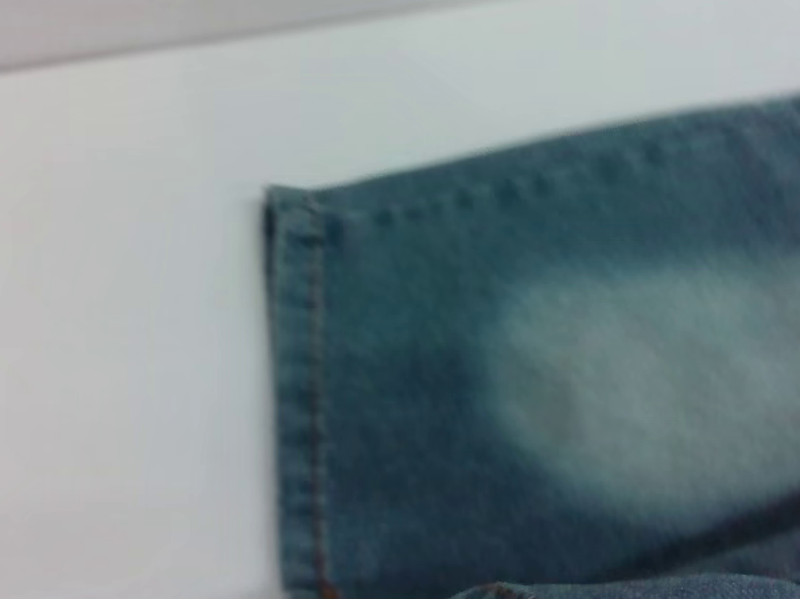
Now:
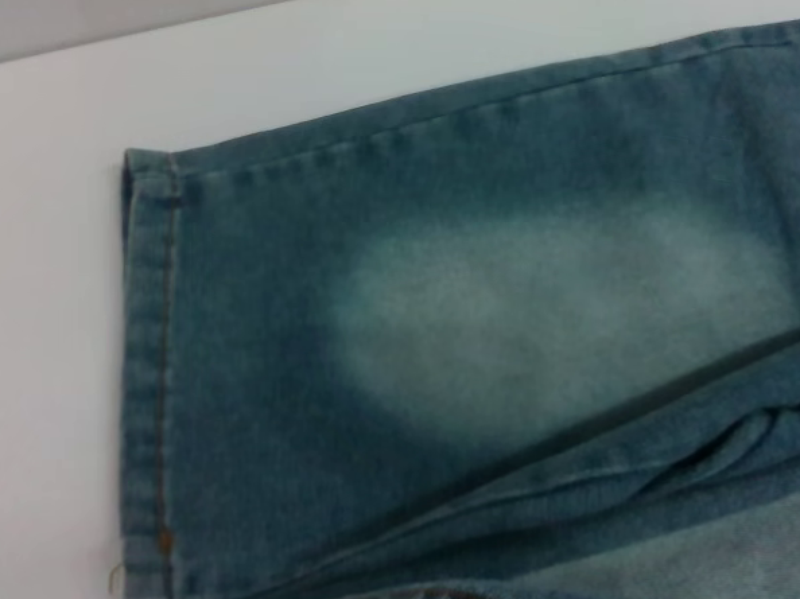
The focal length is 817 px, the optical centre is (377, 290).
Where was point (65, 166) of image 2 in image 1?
[210, 200]
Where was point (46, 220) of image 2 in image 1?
[192, 252]
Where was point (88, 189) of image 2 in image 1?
[232, 223]
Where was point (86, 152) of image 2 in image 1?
[231, 187]
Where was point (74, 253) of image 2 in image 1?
[220, 286]
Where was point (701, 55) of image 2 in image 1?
out of view
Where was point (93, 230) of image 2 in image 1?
[238, 264]
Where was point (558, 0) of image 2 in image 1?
[702, 47]
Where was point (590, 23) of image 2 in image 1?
[737, 71]
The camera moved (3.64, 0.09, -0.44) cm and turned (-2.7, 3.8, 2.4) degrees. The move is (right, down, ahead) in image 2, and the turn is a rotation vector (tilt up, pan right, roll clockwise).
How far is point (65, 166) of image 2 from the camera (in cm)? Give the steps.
Same point in image 1: (210, 200)
Lens distortion: small
Without the rotation = (210, 200) rotated by (2.7, -3.8, -2.4) degrees = (147, 167)
Disparity in x = 147 - 65 = 82 px
Pixels from centre = 147 - 377 = -230 px
Depth = (focal length · move right - pixels from centre · move ahead) / disparity = (817 · 3.64 - (-230) · (-0.44)) / 82 = (2973.88 - 101.2) / 82 = 2872.68 / 82 = 35.0 cm
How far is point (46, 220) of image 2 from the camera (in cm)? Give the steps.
Same point in image 1: (192, 252)
Lens distortion: small
Without the rotation = (192, 252) rotated by (2.7, -3.8, -2.4) degrees = (131, 221)
Disparity in x = 131 - 46 = 85 px
Pixels from centre = 131 - 377 = -246 px
Depth = (focal length · move right - pixels from centre · move ahead) / disparity = (817 · 3.64 - (-246) · (-0.44)) / 85 = (2973.88 - 108.24) / 85 = 2865.64 / 85 = 33.7 cm
